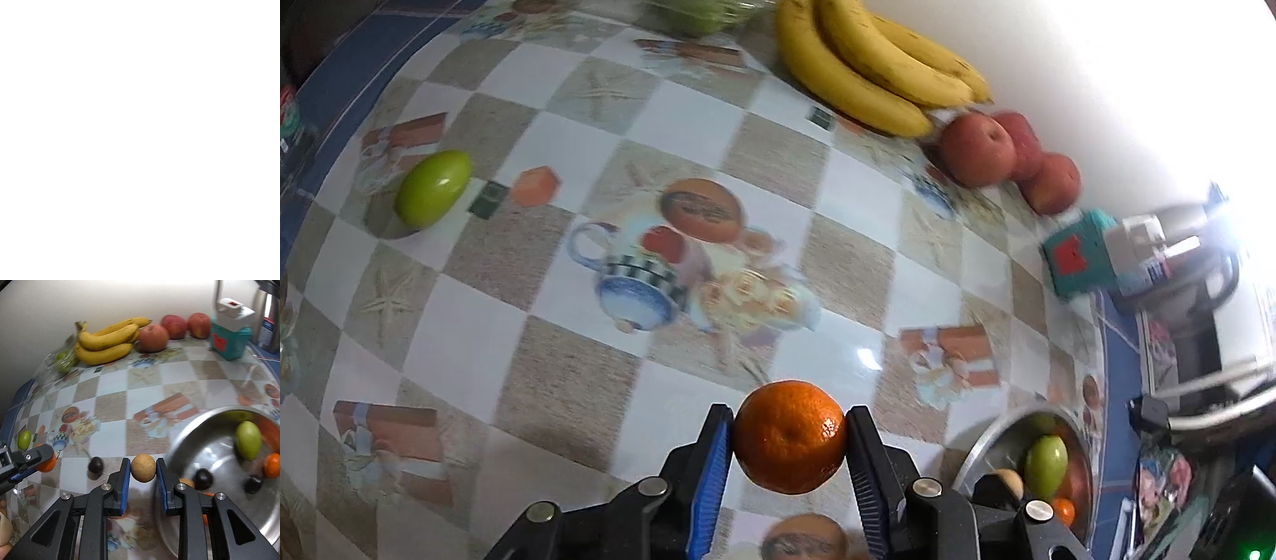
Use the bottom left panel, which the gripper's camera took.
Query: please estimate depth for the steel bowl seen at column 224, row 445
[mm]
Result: Roughly 160 mm.
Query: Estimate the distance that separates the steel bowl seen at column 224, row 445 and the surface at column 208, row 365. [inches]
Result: Roughly 6.6 in.
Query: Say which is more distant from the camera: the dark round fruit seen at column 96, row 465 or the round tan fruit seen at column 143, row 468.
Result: The dark round fruit.
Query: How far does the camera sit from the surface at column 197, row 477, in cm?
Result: Roughly 13.4 cm.
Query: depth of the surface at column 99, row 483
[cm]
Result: Roughly 17.9 cm.
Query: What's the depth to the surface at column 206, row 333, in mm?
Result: Roughly 264 mm.
